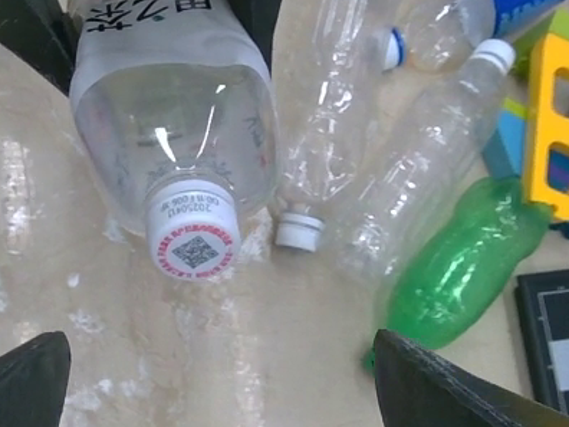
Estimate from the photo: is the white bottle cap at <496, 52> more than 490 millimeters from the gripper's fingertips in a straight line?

no

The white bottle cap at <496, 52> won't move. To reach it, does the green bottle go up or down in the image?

up

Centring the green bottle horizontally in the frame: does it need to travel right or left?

left

